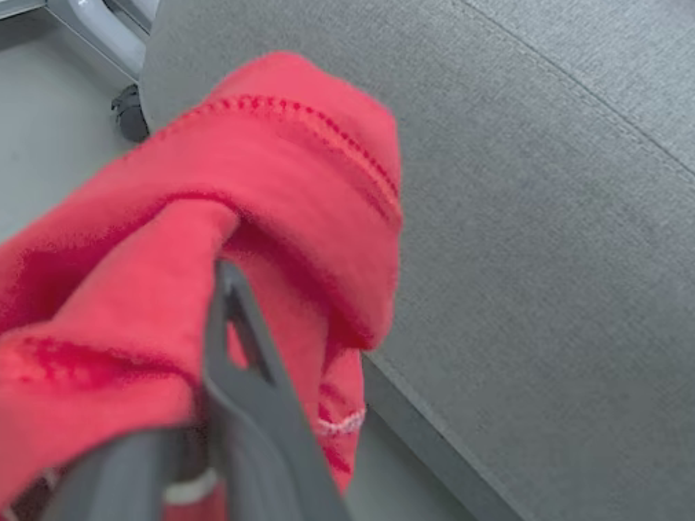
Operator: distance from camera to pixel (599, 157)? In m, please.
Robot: About 0.347m.
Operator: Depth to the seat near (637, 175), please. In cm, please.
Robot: It's about 34.4cm away.
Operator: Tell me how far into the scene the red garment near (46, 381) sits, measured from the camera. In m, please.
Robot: I'd estimate 0.071m.
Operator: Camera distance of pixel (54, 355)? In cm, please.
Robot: Around 7.2cm.
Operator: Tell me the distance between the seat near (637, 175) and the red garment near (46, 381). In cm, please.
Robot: Around 32.4cm, point to point.
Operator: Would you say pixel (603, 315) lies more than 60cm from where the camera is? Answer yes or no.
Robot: no
